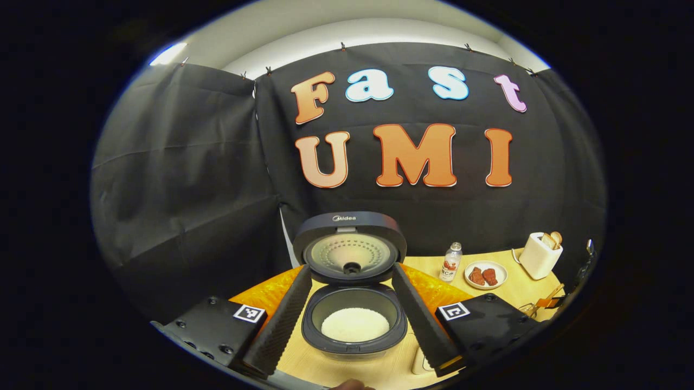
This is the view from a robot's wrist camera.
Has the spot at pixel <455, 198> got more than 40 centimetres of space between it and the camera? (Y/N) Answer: Y.
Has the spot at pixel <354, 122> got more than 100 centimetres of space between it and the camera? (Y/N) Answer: N.
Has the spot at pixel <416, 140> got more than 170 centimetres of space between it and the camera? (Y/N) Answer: N.
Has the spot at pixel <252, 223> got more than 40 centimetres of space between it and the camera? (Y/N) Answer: Y.
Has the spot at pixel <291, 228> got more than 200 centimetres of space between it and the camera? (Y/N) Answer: N.
